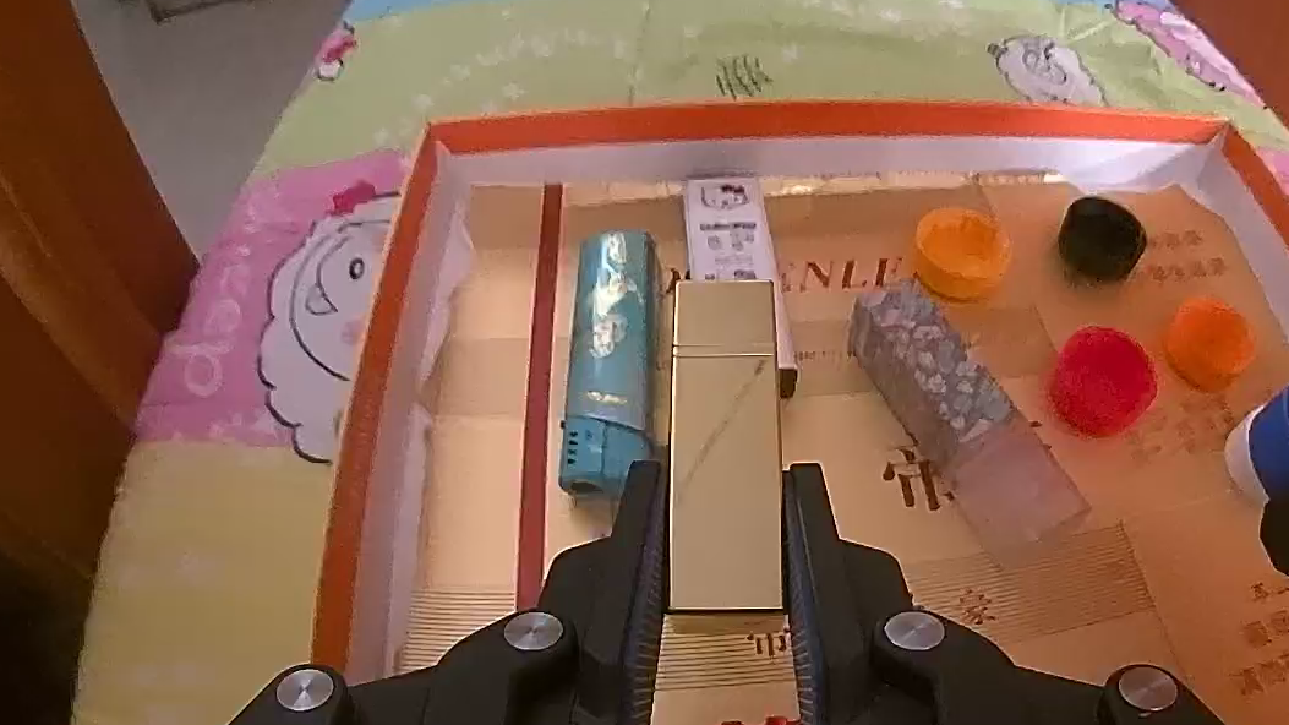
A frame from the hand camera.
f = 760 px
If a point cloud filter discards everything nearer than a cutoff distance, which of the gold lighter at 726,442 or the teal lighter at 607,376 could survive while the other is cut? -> The teal lighter
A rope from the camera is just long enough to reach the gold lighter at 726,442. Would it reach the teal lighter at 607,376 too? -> No
